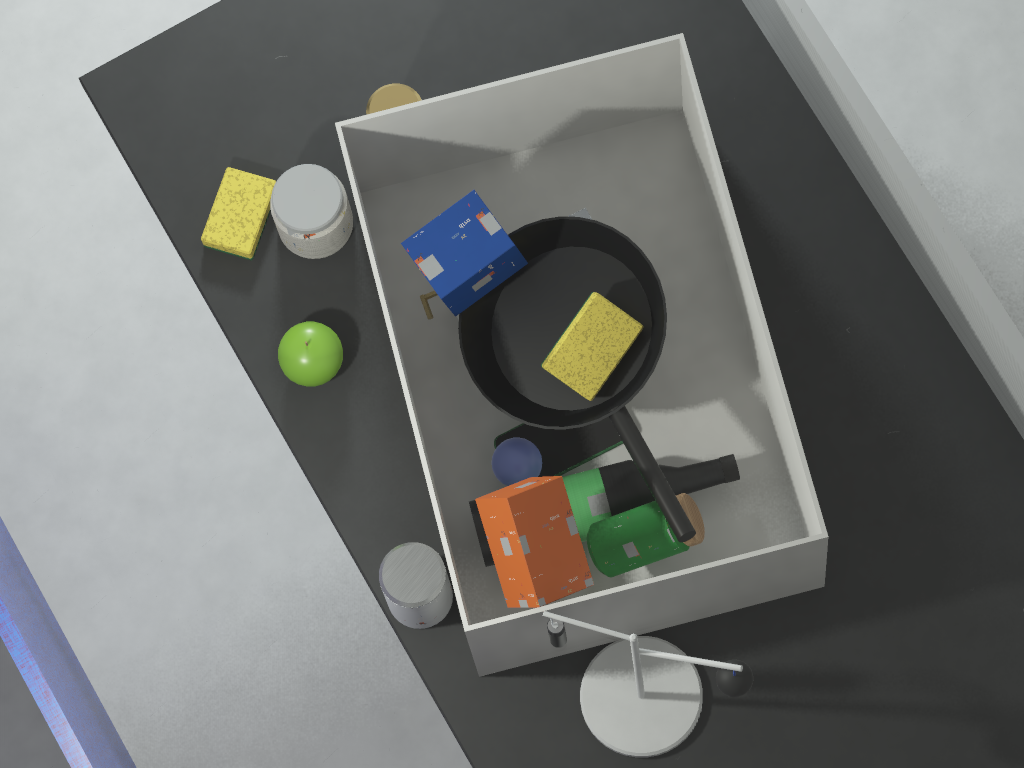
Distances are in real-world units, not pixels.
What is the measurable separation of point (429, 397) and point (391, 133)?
12.15 inches

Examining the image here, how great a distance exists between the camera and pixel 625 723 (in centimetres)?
410.1

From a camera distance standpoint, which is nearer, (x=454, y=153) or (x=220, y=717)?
(x=454, y=153)

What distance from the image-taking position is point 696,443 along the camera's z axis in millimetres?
4202

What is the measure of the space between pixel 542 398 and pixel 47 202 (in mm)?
1179

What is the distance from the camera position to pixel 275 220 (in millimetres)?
4236

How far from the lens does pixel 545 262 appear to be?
164.01 inches

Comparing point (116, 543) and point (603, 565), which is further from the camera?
point (116, 543)

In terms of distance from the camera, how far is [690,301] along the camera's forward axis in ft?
13.952

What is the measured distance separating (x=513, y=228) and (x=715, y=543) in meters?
0.444

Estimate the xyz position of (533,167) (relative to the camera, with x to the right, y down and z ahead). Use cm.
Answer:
(2.5, -25.2, 431.3)

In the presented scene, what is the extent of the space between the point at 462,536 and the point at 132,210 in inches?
42.27

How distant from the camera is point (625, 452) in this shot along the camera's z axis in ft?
13.794

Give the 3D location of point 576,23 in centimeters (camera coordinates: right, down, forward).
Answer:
(7.6, -42.5, 436.6)

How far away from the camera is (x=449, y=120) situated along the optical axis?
13.694 feet

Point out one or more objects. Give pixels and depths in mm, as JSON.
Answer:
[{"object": "ball", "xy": [516, 461], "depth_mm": 4122}, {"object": "can", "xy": [416, 585], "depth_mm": 4063}]

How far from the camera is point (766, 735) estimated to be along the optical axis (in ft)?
13.458

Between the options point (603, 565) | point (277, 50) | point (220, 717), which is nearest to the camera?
point (603, 565)
